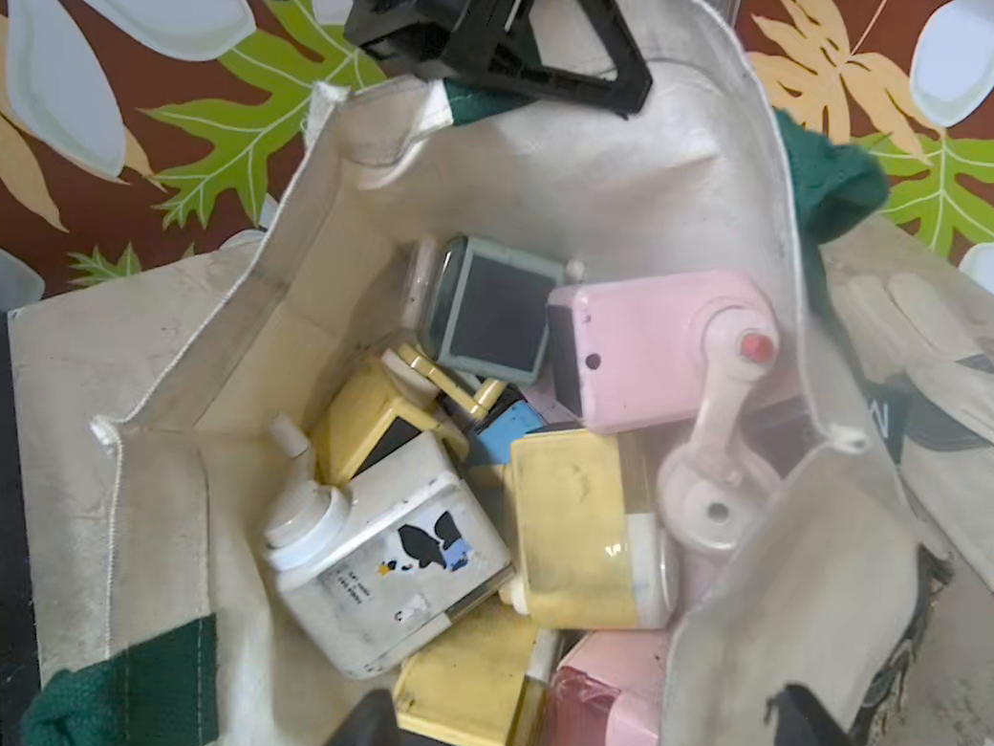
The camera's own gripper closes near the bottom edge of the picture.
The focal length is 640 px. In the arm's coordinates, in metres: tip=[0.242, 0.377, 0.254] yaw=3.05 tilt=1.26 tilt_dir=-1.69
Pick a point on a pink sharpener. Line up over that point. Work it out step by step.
Pink sharpener: at (604, 718)
Spot straight below the gripper: below the image
Error right in the image ≈ 0.021 m
Error up in the image ≈ 0.056 m
Image right, in the arm's axes = (cos(yaw), sin(yaw)) = (cos(3.05), sin(3.05)) = (-0.996, 0.091)
Image up, in the arm's axes = (-sin(yaw), cos(yaw)) = (-0.091, -0.996)
Move = error right · image right + error up · image up = 0.021 · (-0.996, 0.091) + 0.056 · (-0.091, -0.996) = (-0.026, -0.054) m
Target = tip + move = (0.242, 0.377) + (-0.026, -0.054) = (0.216, 0.323) m
Length of the move = √((-0.026)² + (-0.054)²) = 0.060 m
Lined up to begin with (within 0.02 m)? 0.060 ≥ 0.02, so no
